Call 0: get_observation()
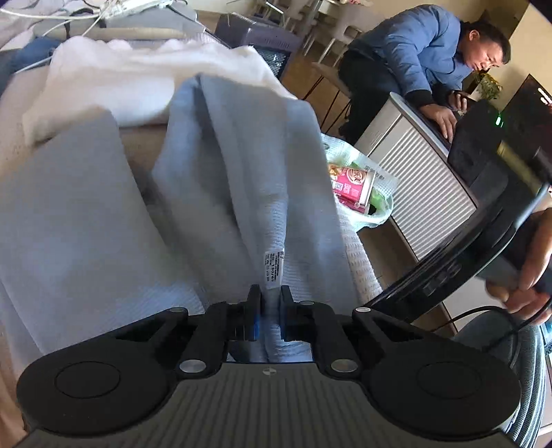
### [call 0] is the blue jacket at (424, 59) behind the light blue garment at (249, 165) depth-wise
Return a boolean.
True

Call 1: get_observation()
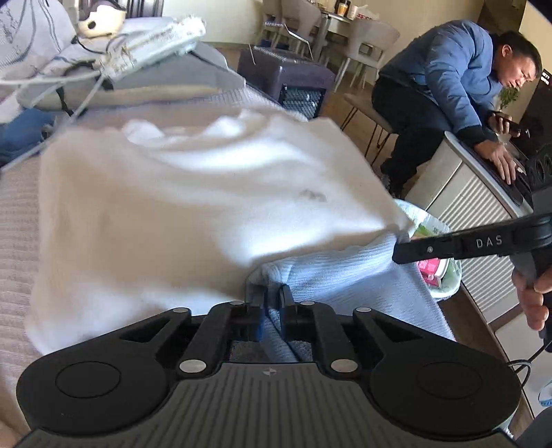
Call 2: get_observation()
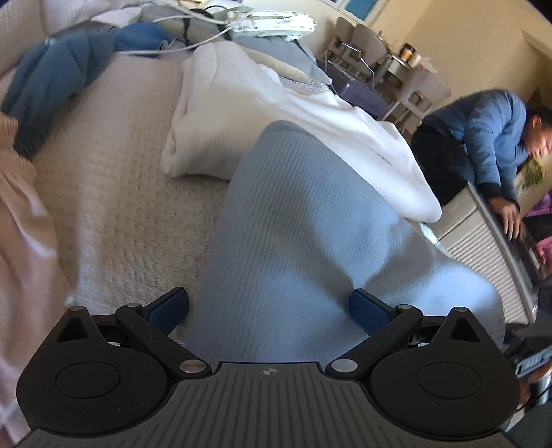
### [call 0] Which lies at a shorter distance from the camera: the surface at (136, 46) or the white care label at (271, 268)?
The white care label at (271, 268)

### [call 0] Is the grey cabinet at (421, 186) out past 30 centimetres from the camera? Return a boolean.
True

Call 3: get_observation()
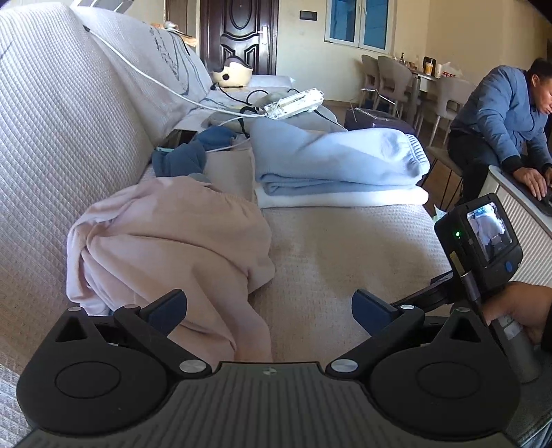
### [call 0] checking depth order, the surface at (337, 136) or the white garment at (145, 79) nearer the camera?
The white garment at (145, 79)

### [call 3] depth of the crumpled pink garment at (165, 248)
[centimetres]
21.2 centimetres

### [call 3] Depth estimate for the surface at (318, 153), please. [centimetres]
43.1 centimetres

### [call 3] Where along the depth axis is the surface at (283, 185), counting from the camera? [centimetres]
40.5 centimetres

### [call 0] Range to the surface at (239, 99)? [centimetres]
18.0 centimetres

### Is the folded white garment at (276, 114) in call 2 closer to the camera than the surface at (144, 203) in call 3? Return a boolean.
True

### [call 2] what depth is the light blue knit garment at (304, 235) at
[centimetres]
12.8 centimetres

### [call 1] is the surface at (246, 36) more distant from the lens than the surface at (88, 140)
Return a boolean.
True

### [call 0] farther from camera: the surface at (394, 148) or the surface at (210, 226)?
The surface at (394, 148)

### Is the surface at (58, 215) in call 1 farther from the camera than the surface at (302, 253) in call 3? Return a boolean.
False

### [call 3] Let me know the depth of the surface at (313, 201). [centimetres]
43.1 centimetres

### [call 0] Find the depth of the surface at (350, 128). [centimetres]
94.8 centimetres

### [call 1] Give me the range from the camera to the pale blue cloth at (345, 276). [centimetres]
16.7 centimetres

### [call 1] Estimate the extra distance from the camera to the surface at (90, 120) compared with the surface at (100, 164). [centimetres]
12.7 centimetres

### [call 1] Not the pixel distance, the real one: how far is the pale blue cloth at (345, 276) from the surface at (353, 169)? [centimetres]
12.4 centimetres

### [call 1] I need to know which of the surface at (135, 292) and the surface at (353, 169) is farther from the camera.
The surface at (353, 169)

